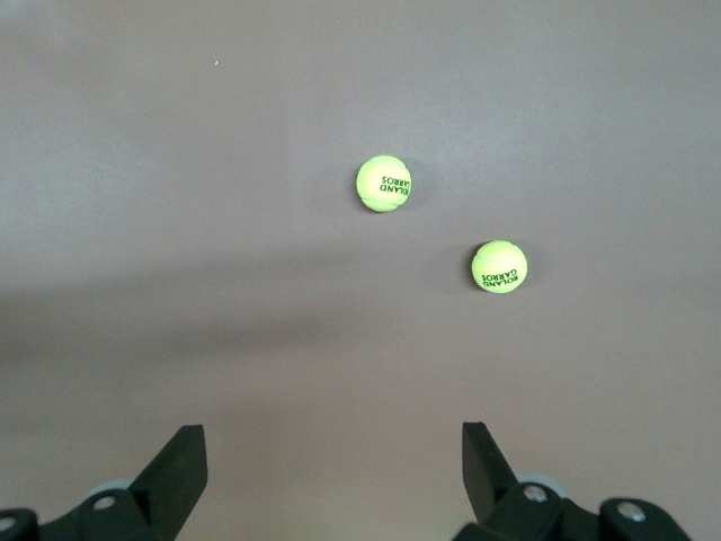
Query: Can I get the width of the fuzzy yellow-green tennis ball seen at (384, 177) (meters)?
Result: Around 0.066 m.
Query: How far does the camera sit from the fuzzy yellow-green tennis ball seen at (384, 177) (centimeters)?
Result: Around 51.5 cm.
